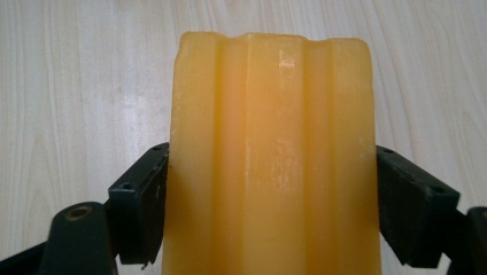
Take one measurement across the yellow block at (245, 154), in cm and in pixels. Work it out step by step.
Actual size ≈ 6.8 cm
Opposite edges: (170, 154), (375, 154)
Size in pixels = 375 − 170 = 205 px
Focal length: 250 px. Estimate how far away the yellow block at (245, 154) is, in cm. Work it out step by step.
Depth = focal length × actual size / size in pixels = 250 × 6.8 / 205 = 8.3 cm
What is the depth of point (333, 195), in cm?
7.9
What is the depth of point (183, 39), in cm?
8.7
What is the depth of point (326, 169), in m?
0.080
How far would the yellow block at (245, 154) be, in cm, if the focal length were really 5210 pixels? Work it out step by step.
Depth = focal length × actual size / size in pixels = 5210 × 6.8 / 205 = 172.8 cm
